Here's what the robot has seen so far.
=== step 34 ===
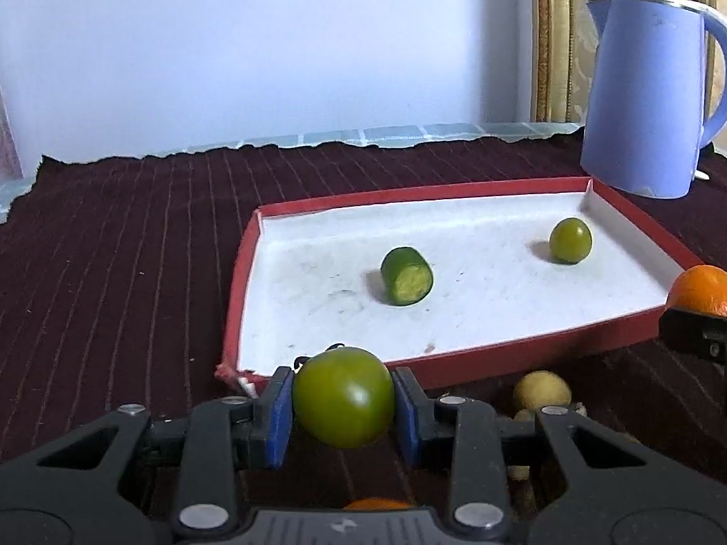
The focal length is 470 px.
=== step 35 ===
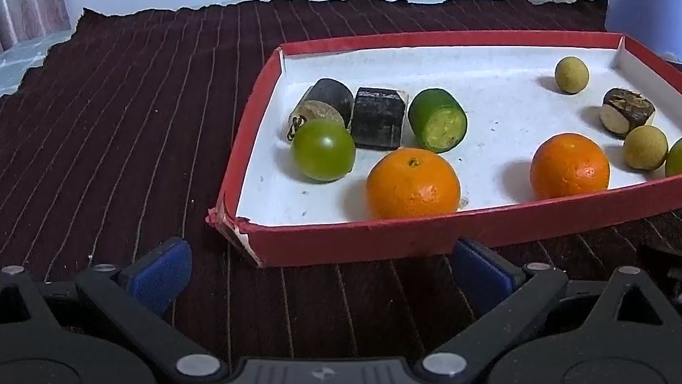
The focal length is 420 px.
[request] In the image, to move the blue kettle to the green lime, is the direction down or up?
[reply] down
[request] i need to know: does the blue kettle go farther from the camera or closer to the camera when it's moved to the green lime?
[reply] closer
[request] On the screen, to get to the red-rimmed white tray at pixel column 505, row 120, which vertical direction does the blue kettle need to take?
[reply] down
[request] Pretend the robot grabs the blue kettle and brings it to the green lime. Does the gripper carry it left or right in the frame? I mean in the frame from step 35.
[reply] left
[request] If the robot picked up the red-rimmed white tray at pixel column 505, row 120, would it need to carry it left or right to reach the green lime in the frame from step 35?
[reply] left
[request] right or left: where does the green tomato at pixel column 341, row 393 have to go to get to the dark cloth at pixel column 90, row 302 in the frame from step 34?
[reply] left
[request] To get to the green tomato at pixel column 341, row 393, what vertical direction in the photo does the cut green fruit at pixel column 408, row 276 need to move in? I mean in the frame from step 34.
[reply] down
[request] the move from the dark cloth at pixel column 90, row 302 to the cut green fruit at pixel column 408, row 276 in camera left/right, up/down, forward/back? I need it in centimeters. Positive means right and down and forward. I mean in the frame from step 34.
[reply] (+24.7, -2.3, -3.6)
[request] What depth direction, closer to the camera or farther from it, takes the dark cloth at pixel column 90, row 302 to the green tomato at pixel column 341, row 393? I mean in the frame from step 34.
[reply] closer
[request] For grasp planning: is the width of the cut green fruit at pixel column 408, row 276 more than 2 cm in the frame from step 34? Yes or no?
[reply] yes
